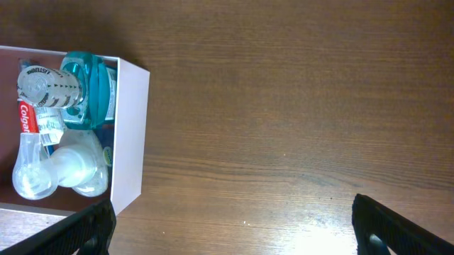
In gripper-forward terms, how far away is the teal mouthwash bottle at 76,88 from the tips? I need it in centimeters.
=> 12.8
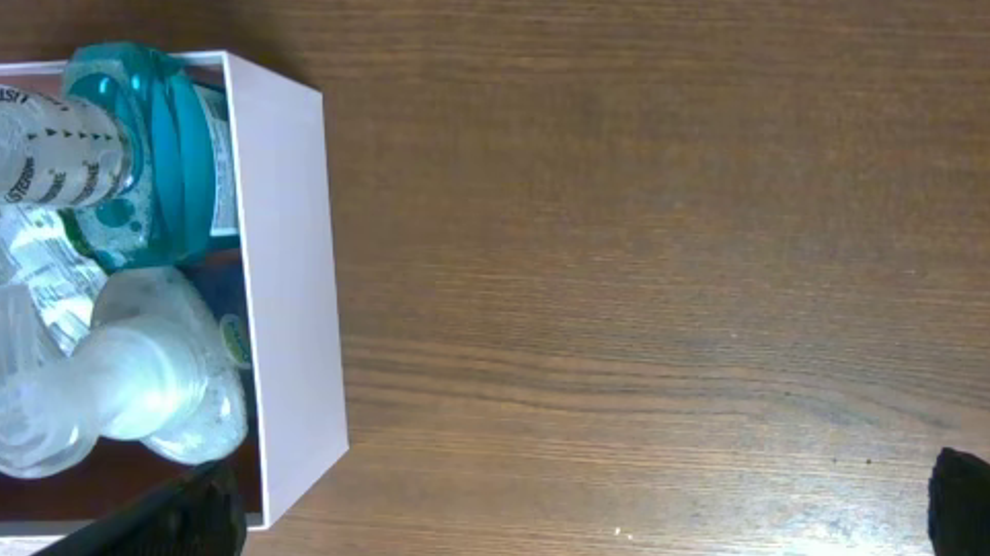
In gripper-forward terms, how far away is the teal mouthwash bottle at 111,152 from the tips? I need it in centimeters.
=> 12.2
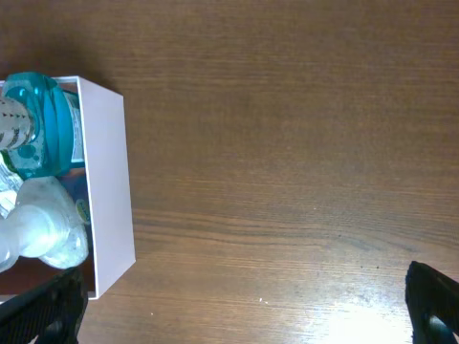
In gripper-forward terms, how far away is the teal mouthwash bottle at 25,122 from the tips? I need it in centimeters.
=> 12.2
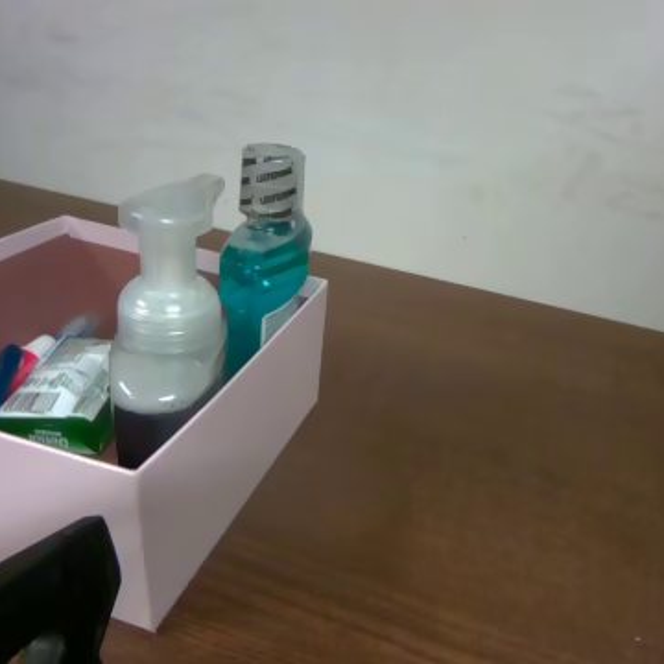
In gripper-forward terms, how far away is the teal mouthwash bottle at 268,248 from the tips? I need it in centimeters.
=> 21.8
